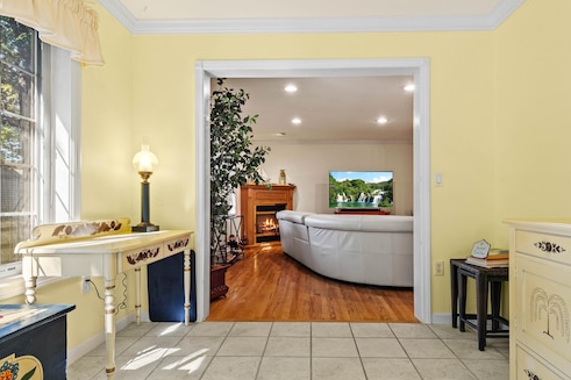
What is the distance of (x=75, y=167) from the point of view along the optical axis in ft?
6.99

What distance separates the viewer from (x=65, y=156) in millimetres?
2105

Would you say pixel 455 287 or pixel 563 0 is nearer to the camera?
pixel 563 0

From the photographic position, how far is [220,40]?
2.76 metres

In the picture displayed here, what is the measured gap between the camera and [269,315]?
2797 millimetres

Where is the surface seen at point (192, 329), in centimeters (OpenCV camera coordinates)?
(-72, 109, 252)

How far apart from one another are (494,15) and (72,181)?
3.32 meters

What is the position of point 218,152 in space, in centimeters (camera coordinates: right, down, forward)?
(-65, -36, 318)

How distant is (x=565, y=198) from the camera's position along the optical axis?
5.79 ft

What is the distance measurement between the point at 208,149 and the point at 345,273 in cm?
221

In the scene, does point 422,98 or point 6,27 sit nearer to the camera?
point 6,27

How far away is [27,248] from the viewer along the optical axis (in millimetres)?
1710

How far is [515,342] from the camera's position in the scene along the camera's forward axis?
1416 millimetres

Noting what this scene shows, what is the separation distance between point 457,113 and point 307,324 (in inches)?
83.7

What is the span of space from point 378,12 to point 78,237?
2663mm

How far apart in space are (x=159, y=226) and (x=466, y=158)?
2.62 meters

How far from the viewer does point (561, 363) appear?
113cm

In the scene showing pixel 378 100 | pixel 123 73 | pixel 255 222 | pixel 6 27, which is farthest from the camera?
pixel 255 222

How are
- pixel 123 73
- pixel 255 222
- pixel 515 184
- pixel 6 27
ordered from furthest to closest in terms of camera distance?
pixel 255 222
pixel 123 73
pixel 515 184
pixel 6 27

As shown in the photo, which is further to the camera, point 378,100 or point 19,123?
point 378,100

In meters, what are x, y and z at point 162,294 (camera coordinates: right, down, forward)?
(-1.01, 0.87, 2.69)

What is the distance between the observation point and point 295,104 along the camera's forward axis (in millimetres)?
4768

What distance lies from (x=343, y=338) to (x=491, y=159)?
6.11 feet
